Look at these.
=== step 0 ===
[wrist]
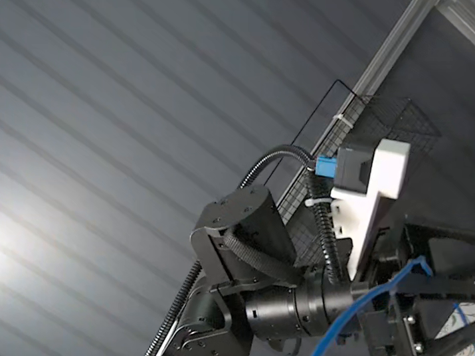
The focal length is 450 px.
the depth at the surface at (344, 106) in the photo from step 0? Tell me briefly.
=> I'd estimate 810mm.
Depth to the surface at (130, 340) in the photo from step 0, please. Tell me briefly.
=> Its depth is about 811mm.
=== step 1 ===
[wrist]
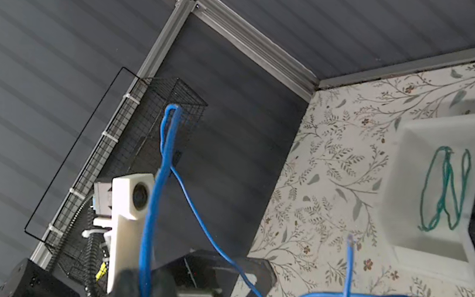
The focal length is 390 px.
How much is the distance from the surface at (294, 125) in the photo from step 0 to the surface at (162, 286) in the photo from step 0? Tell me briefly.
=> My estimate is 364mm.
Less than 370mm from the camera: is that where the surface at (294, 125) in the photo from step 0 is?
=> No
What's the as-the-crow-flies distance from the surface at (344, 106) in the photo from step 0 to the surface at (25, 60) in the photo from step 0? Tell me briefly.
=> They're about 537mm apart.
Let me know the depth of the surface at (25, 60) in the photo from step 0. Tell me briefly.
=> I'd say 779mm.
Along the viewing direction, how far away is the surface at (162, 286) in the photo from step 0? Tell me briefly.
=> The depth is 812mm.
